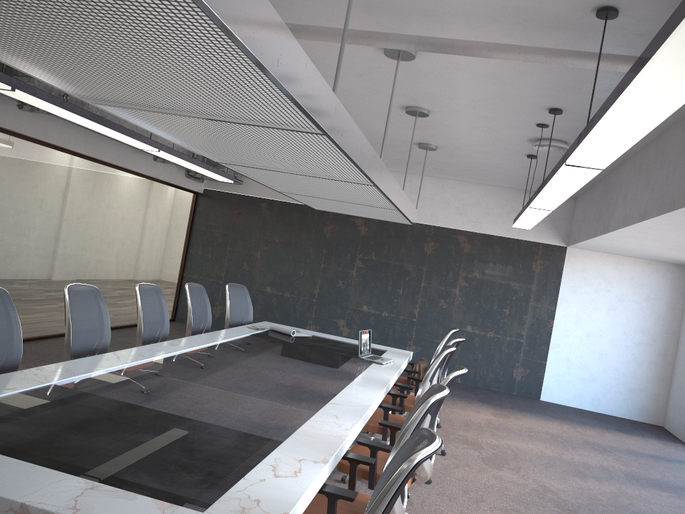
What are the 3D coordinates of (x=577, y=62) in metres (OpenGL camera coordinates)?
(1.43, 1.18, -3.60)

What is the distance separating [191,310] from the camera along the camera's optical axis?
19.9ft

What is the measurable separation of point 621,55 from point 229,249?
27.3 feet

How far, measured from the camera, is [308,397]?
400 cm

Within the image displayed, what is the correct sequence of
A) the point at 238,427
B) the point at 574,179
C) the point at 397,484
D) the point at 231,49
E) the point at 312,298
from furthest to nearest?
the point at 312,298
the point at 574,179
the point at 238,427
the point at 231,49
the point at 397,484

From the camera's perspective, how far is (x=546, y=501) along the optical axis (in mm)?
4983

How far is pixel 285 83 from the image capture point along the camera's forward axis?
221cm

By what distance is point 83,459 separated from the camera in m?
2.34

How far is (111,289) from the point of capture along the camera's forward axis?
8.94 metres

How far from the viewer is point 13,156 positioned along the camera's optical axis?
6661mm

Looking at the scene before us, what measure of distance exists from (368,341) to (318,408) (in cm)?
243

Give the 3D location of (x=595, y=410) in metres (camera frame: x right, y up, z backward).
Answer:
(4.06, -2.46, -9.51)

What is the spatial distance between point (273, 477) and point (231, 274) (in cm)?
858

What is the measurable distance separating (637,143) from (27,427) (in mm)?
5754

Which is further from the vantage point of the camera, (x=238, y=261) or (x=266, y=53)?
(x=238, y=261)

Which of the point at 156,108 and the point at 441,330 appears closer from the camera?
the point at 156,108

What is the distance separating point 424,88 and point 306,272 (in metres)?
5.70

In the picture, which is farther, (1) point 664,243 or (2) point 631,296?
(2) point 631,296

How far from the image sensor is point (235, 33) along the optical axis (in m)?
1.73

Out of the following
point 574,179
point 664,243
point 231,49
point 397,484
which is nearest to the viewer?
point 397,484

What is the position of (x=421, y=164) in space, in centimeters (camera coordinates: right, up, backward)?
(122, 143, -914)

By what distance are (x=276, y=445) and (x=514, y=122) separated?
170 inches

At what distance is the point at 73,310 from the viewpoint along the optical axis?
4.28 metres
